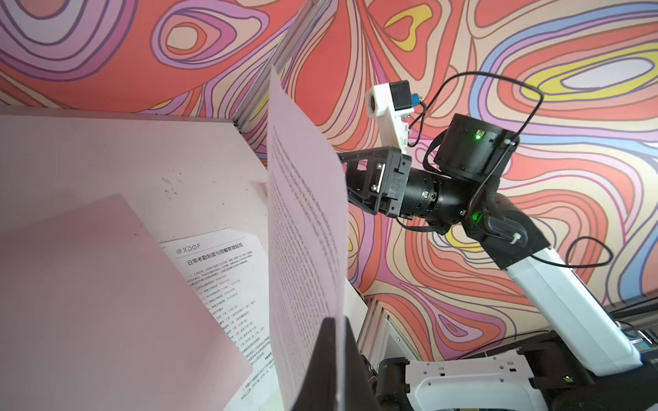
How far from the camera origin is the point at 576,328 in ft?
0.93

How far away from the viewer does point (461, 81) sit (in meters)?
0.54

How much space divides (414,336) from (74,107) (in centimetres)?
99.7

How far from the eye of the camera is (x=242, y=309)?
43.3 cm

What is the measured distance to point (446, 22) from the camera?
52.1 centimetres

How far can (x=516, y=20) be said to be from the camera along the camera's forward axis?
1.557ft

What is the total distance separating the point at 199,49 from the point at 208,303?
0.51 metres

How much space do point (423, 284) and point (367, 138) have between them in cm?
43.5

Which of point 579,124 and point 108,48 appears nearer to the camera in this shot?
point 108,48

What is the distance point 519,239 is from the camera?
0.873 ft

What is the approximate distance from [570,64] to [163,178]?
84.3 centimetres

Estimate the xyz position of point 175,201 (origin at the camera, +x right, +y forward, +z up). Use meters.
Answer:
(-0.311, 0.460, 0.001)

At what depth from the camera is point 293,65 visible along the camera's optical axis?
69.0 centimetres

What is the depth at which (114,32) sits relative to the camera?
0.40 meters

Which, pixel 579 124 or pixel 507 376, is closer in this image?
pixel 507 376

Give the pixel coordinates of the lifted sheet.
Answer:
(306, 220)

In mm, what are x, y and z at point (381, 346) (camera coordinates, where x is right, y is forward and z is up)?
(141, 651, -383)

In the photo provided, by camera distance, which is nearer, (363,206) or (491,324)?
(363,206)
